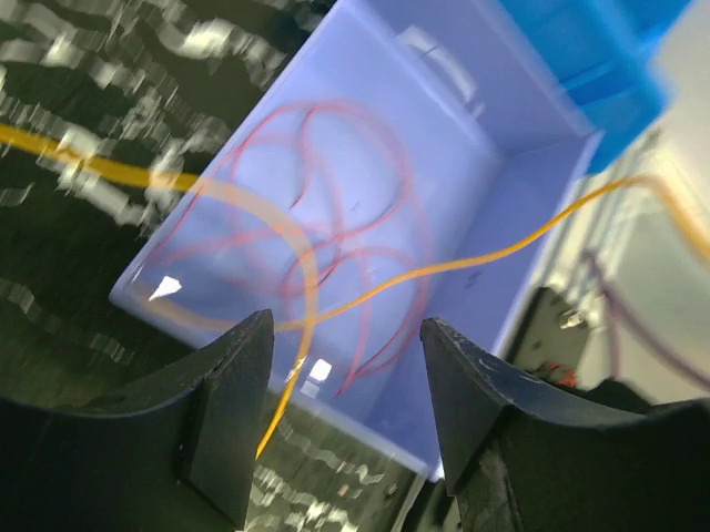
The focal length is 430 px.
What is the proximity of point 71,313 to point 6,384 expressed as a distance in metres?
0.039

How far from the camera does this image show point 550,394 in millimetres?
83

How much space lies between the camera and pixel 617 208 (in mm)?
396

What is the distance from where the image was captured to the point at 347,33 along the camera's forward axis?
0.876ft

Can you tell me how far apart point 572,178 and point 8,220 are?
0.293m

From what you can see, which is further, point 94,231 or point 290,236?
point 290,236

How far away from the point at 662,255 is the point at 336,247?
36.4 centimetres

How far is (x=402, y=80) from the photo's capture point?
285 mm

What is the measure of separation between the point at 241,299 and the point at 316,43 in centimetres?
15.8

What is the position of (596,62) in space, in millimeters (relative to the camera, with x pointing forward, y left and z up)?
(231, -130, 112)

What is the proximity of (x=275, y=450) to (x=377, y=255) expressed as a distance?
0.131m

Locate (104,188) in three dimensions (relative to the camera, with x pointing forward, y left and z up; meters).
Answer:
(0.209, 0.123, 0.040)

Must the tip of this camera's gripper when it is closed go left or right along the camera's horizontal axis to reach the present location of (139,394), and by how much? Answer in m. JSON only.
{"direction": "left", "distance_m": 0.036}

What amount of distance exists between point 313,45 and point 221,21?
53 mm

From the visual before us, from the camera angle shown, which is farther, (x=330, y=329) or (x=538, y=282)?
(x=538, y=282)

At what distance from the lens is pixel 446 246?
0.988ft

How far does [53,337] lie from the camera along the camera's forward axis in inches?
7.85

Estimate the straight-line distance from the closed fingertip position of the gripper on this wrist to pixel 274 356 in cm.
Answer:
10.9

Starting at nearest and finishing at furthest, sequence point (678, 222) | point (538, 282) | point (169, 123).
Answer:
point (169, 123) < point (538, 282) < point (678, 222)

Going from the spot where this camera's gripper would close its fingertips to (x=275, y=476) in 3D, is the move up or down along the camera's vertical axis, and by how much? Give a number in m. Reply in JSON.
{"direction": "down", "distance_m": 0.099}

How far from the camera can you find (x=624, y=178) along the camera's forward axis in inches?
15.80

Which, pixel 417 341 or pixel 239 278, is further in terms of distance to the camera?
pixel 417 341

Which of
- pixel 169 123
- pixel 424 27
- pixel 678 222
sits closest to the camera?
pixel 169 123

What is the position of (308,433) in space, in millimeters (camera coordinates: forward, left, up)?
(257, 28, -98)

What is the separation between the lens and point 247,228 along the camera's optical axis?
0.777 feet

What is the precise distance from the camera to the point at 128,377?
0.213 metres

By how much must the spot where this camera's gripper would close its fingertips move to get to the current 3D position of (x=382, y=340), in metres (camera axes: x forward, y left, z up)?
(0.127, -0.018, -0.026)
